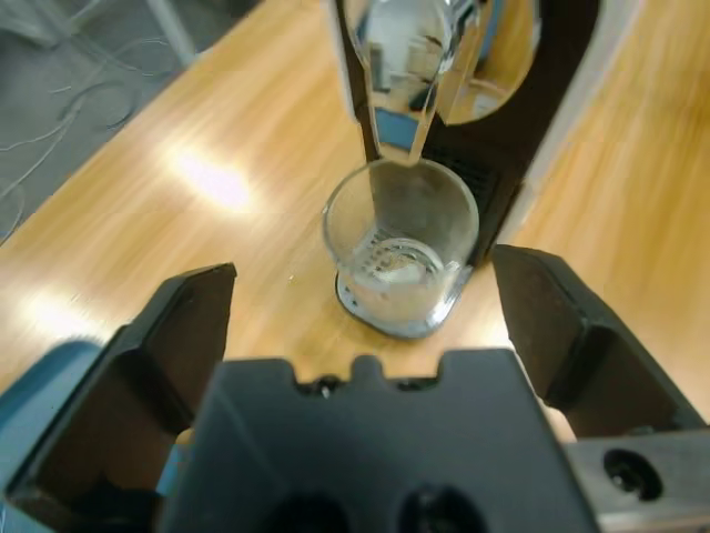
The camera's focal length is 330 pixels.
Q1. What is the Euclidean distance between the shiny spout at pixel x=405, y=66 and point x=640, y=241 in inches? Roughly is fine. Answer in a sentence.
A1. The actual distance between the shiny spout at pixel x=405, y=66 and point x=640, y=241 is close to 10 inches.

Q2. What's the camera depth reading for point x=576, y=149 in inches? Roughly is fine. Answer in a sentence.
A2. Looking through the camera, point x=576, y=149 is about 11 inches away.

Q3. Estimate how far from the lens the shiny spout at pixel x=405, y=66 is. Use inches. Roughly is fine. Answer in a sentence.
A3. The distance from the camera to the shiny spout at pixel x=405, y=66 is 4 inches.

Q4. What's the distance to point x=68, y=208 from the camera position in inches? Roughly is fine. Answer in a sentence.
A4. The distance from the camera to point x=68, y=208 is 13 inches.

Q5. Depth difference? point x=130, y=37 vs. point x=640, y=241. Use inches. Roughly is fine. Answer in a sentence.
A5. Point x=130, y=37 sits deeper in the scene than point x=640, y=241, by 61 inches.

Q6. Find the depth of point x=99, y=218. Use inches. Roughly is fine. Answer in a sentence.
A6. Point x=99, y=218 is at a depth of 12 inches.

